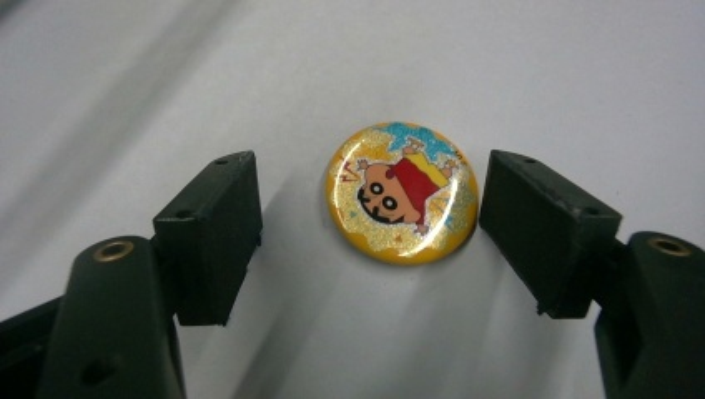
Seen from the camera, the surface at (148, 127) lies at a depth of 4.4 inches.
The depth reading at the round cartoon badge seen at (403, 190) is 3.9 inches.
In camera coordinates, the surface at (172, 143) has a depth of 4.3 inches.
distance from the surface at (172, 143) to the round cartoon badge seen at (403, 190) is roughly 2.8 inches
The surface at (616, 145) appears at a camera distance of 4.5 inches.
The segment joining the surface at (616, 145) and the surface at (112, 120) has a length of 6.3 inches.
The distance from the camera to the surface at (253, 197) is 3.4 inches.
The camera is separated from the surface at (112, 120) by 4.4 inches.
